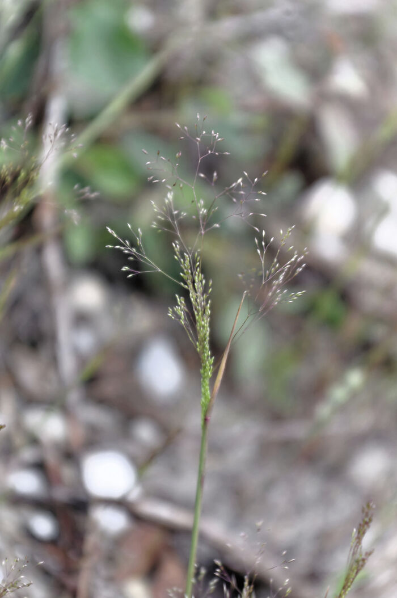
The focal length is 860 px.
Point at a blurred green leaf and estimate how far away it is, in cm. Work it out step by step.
Position in the image: (108, 171)
Edge pixels: (83, 154), (135, 190)
Size in the image = √((135 - 83)² + (190 - 154)²) = 63 px
True size ≈ 2.3 cm
Depth = focal length · true size / size in the image = 860 · 2.3 / 63 = 31.4 cm
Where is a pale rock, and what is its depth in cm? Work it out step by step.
Position in the image: (329, 217)
Edge pixels: (328, 178), (330, 261)
Size in the image = √((330 - 328)² + (261 - 178)²) = 83 px
True size ≈ 3.2 cm
Depth = focal length · true size / size in the image = 860 · 3.2 / 83 = 33.2 cm
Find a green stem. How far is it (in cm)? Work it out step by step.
Position in the image: (123, 99)
Edge pixels: (63, 164), (182, 37)
Size in the image = √((182 - 63)² + (164 - 37)²) = 174 px
True size ≈ 5.6 cm
Depth = focal length · true size / size in the image = 860 · 5.6 / 174 = 27.7 cm
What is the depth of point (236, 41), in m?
0.351
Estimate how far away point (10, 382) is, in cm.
27.9
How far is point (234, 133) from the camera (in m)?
0.332
